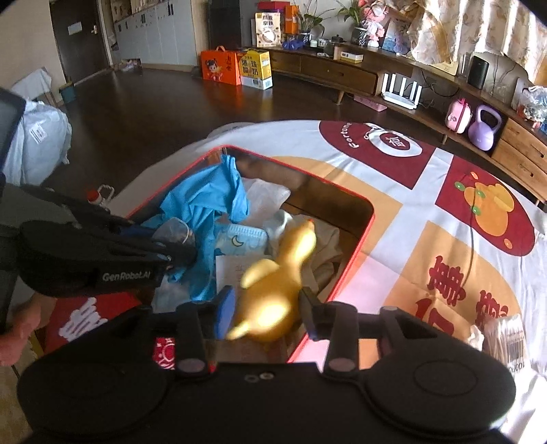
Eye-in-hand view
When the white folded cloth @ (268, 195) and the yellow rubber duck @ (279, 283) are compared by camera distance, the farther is the white folded cloth.
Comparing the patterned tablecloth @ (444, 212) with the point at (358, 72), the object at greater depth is the point at (358, 72).
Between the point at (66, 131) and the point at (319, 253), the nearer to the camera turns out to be the point at (319, 253).
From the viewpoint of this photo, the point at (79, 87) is 2.956m away.
